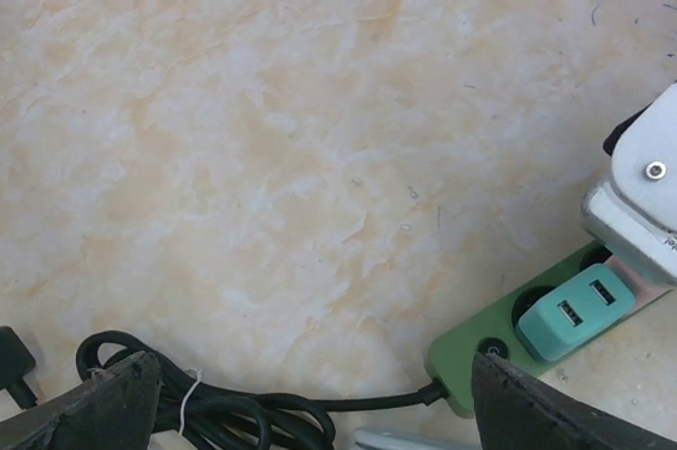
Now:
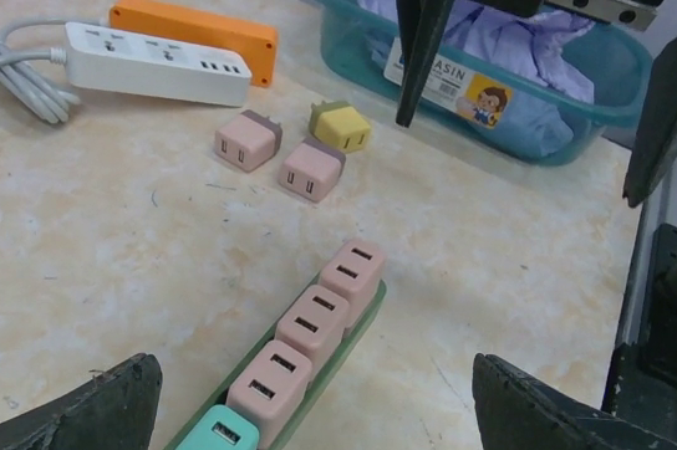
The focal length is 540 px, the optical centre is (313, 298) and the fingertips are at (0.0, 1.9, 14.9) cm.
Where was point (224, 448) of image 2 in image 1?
[598, 305]
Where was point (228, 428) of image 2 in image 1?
[606, 289]
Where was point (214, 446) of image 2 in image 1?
[588, 301]
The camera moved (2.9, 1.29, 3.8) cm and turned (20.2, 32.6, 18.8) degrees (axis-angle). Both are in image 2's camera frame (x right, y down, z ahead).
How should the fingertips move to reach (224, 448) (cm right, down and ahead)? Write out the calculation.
Same point in image 1: (598, 305)
Lens distortion: small
Without the rotation = (598, 305) rotated by (-20.2, -32.6, -18.8) degrees = (294, 454)
Disparity in x = 294 - 224 = 70 px
Pixels from centre = 294 - 313 = -19 px
Depth = (focal length × move right - pixels from centre × move ahead) / disparity = (540 × 2.9 - (-19) × 3.8) / 70 = (1566 - (-72.2)) / 70 = 1638.2 / 70 = 23.4 cm
Right of the camera = (x - centre x) × depth / focal length = (224 - 313) × 23.4 / 540 = -3.9 cm
Down from the camera = (y - centre y) × depth / focal length = (448 - 298) × 23.4 / 540 = 6.5 cm
From the fingertips = (right, down, depth) - fingertips = (-3.9, 6.5, 23.4) - (0.0, 1.9, 14.9) = (-3.9, 4.6, 8.5) cm
Between the fingers? no
